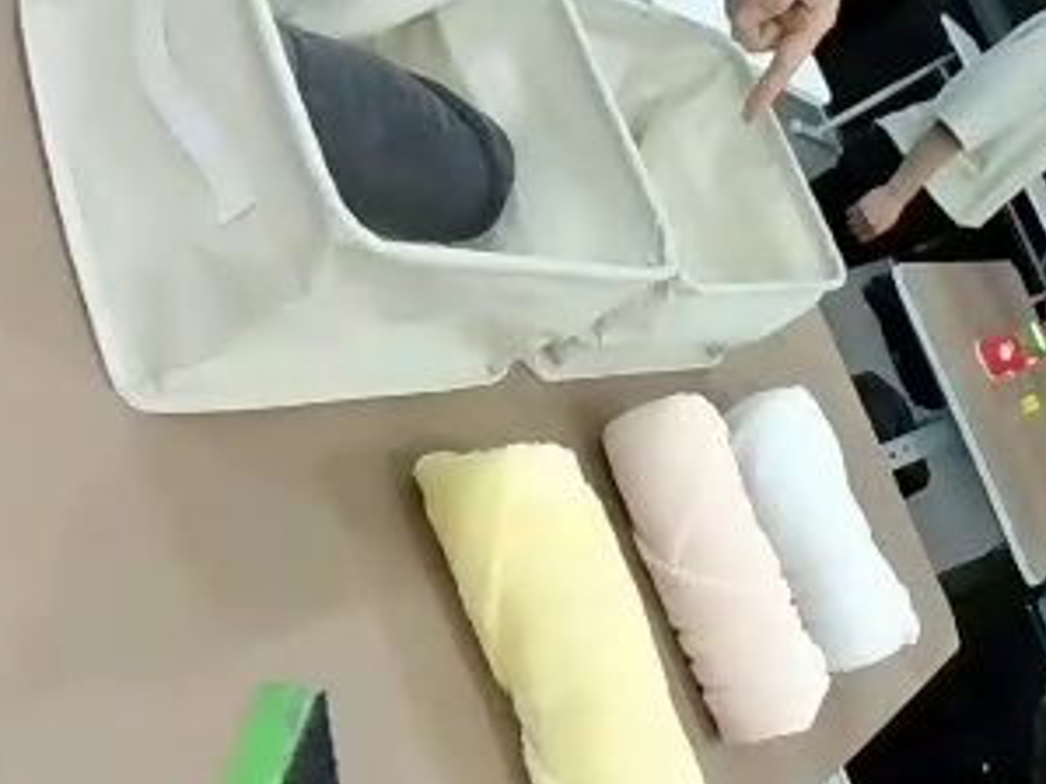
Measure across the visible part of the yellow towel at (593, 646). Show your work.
Real span ≈ 7.5 cm
Endpoints: (501, 683), (647, 626)
Span in pixels = √((647 - 501)² + (683 - 626)²) = 157 px
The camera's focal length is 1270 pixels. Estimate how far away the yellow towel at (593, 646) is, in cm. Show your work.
Depth = focal length · real span / span in pixels = 1270 · 7.5 / 157 = 60.7 cm
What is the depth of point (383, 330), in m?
0.538
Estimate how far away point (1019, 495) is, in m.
2.076
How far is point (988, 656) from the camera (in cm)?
208.6
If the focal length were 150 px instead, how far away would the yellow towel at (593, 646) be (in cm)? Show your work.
Depth = focal length · real span / span in pixels = 150 · 7.5 / 157 = 7.2 cm
